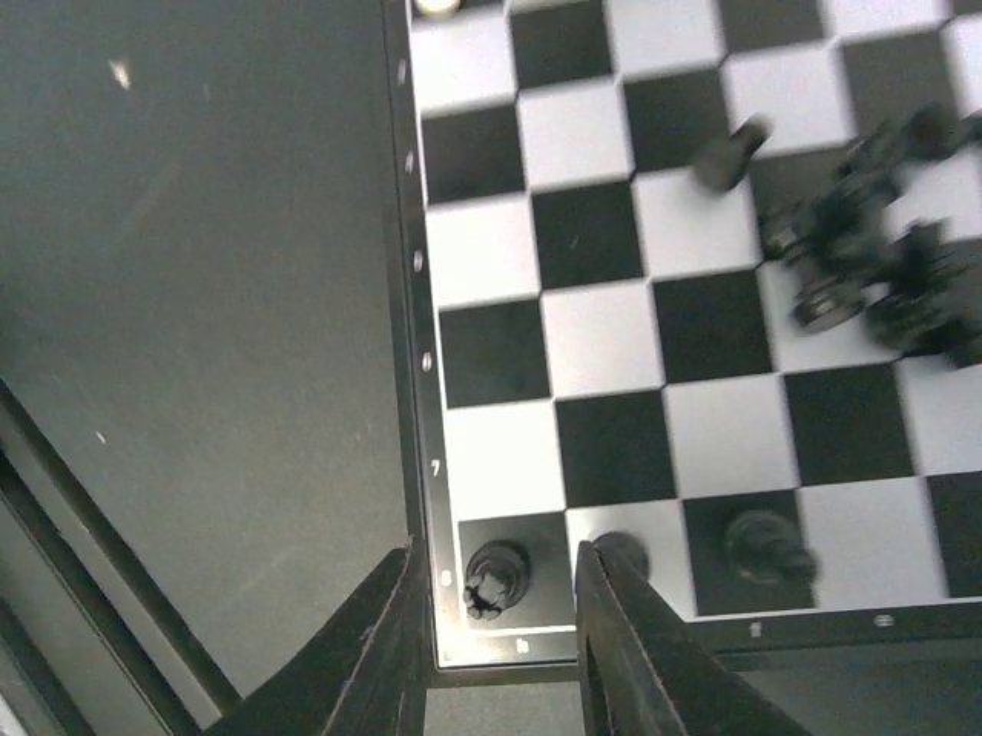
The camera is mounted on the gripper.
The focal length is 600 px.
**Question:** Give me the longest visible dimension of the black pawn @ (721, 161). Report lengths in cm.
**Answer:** Approximately 2.7 centimeters

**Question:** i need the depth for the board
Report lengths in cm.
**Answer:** Approximately 17.2 centimeters

